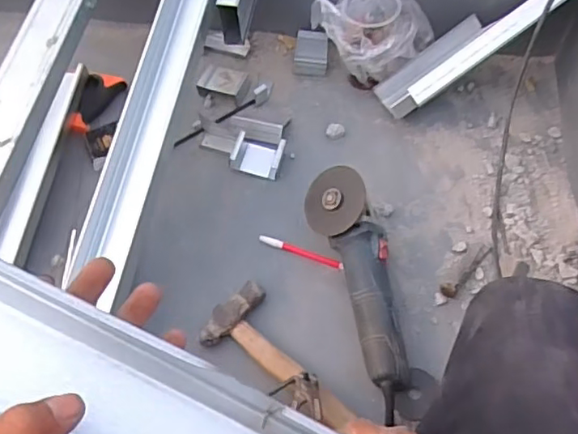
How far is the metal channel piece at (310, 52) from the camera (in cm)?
102.6
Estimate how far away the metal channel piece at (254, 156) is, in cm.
92.6
